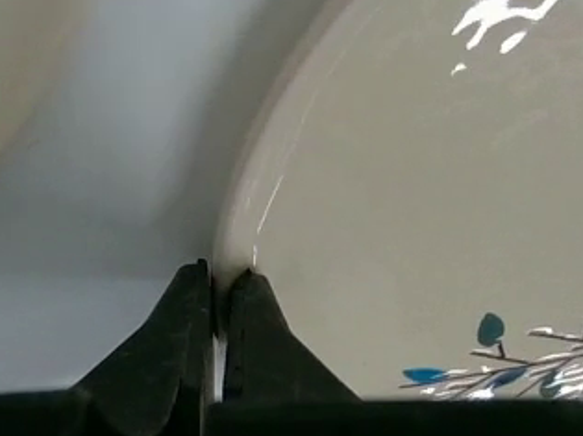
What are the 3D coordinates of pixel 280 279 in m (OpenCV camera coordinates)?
(-0.002, 0.013, 0.152)

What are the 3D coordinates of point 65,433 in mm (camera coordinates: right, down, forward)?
(-12, 11, 39)

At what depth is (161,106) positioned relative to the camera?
12.1 cm

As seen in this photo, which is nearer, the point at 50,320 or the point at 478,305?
the point at 50,320

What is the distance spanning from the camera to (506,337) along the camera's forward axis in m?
0.182

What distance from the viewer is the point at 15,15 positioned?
103mm

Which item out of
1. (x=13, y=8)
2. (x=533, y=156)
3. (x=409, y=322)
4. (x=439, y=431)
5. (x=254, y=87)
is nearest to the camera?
(x=439, y=431)

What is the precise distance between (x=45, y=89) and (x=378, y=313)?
8.9 centimetres

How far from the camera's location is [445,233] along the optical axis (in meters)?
0.154

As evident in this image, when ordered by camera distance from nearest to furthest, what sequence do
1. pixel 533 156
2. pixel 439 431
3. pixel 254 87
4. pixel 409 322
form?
pixel 439 431 < pixel 254 87 < pixel 533 156 < pixel 409 322

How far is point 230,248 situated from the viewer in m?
0.144

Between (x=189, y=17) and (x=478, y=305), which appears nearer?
(x=189, y=17)

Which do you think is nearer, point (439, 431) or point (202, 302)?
point (439, 431)

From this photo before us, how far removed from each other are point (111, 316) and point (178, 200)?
3.3 centimetres

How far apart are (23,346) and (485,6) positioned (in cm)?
11.4

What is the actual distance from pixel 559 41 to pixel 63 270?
102mm

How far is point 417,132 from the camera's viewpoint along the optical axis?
0.136 metres

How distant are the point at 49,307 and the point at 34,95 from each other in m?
0.051

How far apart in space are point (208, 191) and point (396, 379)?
0.257 ft

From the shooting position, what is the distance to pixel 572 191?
154 mm

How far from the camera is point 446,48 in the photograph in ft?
0.412

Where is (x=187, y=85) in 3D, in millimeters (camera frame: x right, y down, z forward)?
(-17, -22, 119)

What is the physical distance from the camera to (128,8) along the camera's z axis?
108 millimetres
